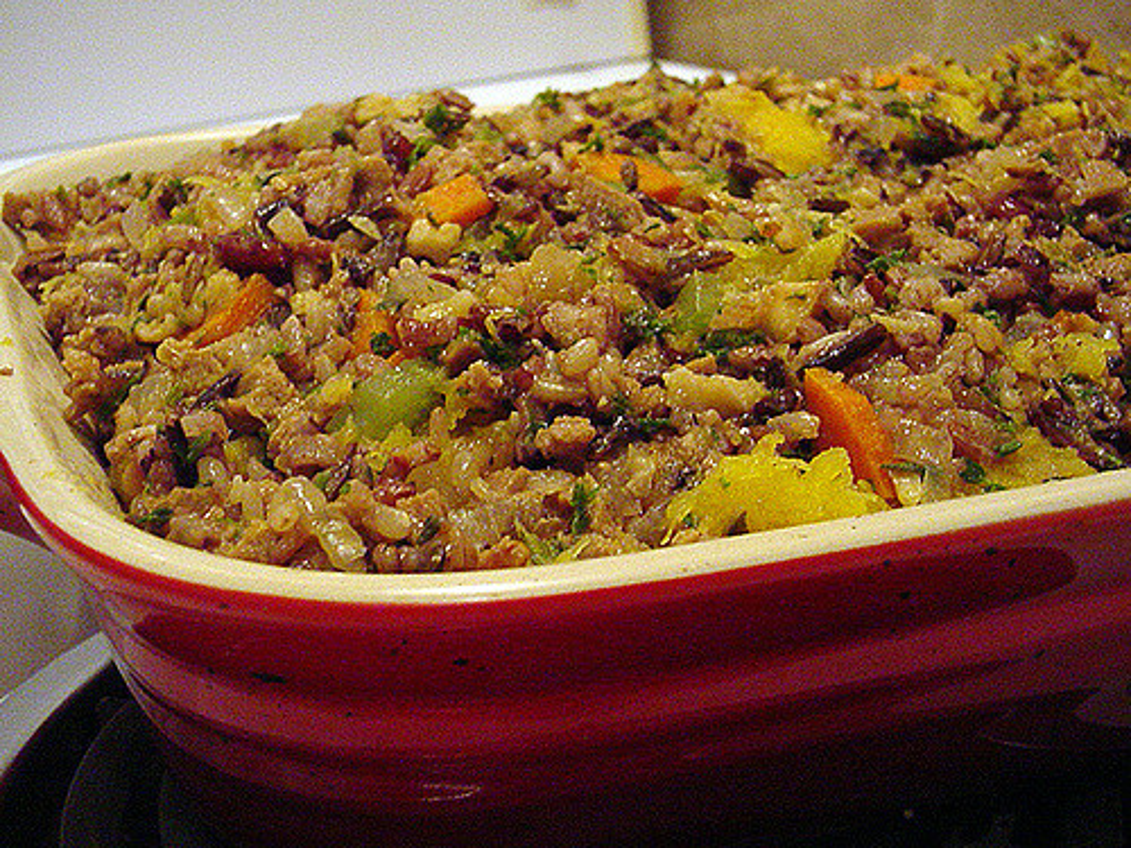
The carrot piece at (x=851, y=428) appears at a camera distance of 306 millimeters.
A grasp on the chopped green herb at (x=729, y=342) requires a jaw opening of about 6 millimeters.
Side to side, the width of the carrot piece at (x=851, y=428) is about 12 millimeters.
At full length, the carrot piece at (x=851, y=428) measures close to 29 millimeters.
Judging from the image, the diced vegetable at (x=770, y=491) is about 37 millimeters long.
